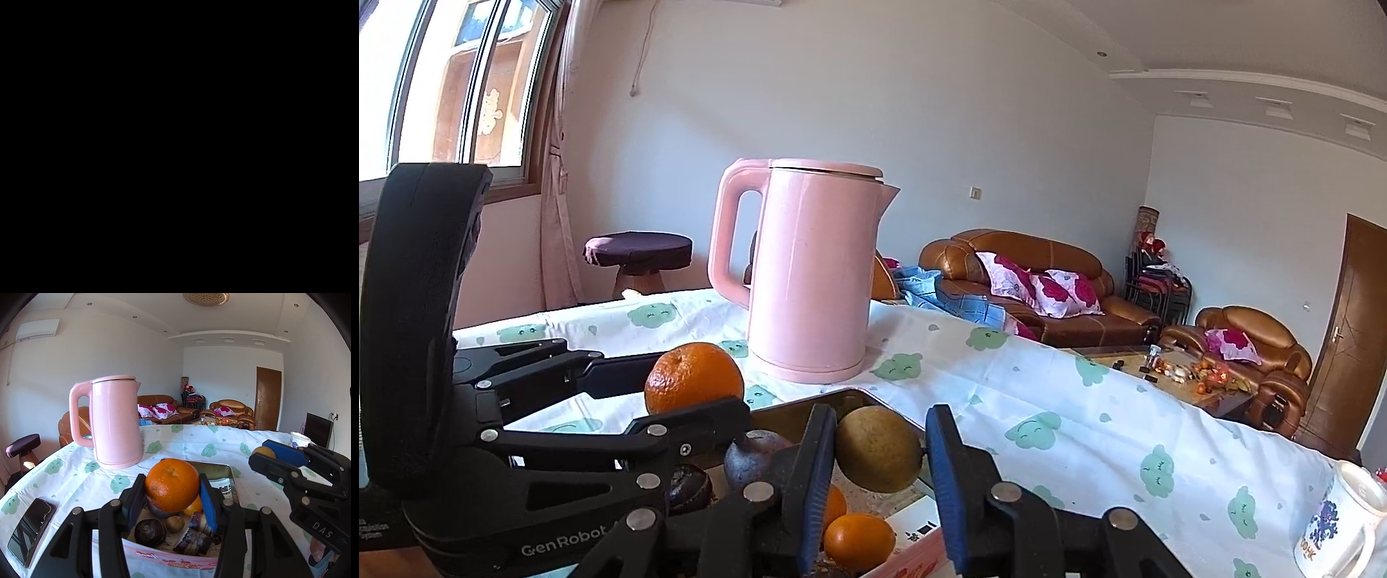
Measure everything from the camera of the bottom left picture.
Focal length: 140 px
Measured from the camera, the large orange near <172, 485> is 9.5 centimetres away.
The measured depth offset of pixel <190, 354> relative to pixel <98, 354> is 217.9 centimetres.
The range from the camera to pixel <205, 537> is 12.2 centimetres.
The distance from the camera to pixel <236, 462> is 35.5 centimetres.
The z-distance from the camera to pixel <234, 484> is 20.4 centimetres.
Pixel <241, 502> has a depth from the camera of 21.2 centimetres.
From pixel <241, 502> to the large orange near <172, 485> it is 19.4 centimetres.
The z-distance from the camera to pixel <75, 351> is 142.8 centimetres.
